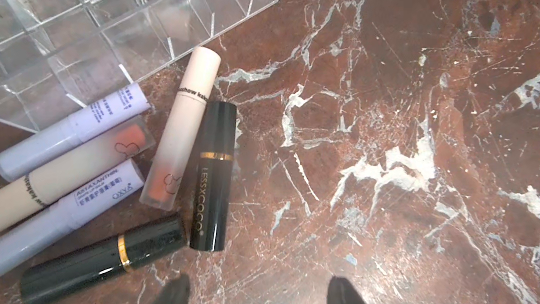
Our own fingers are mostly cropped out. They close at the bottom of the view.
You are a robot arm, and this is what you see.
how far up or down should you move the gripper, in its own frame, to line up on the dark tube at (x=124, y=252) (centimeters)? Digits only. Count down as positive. 3.8
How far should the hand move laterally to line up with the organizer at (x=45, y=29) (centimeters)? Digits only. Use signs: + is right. -13.0
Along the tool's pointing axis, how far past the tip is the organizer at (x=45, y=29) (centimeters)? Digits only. 12.8
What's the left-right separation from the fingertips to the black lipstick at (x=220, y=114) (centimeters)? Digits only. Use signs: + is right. -2.1
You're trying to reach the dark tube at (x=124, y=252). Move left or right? left
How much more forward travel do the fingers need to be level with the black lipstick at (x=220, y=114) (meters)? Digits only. 0.100
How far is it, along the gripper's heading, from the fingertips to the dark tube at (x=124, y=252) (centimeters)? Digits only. 4.9
